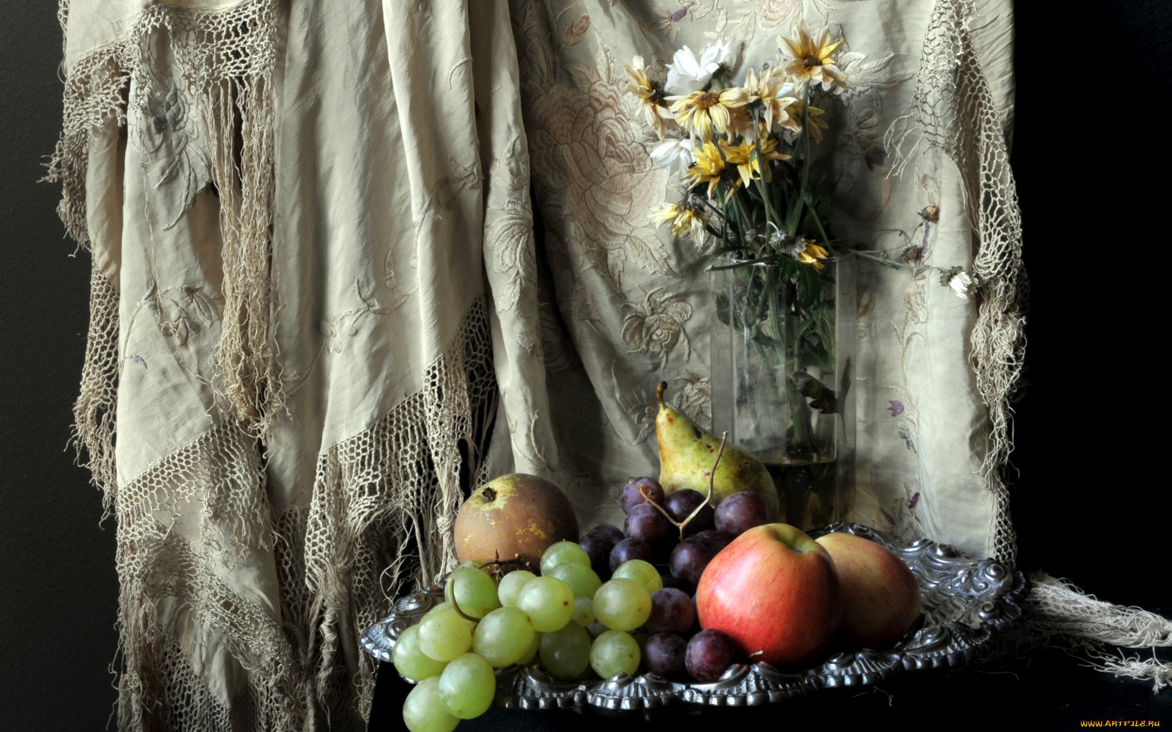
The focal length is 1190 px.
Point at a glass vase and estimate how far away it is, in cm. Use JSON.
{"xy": [789, 379], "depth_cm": 78.6}
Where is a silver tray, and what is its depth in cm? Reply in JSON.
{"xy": [928, 645], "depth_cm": 61.8}
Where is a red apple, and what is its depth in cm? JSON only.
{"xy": [773, 596], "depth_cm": 60.1}
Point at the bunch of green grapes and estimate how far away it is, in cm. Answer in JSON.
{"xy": [520, 632], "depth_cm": 60.7}
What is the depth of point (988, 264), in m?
0.740
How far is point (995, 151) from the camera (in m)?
0.737
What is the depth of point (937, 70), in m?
0.737
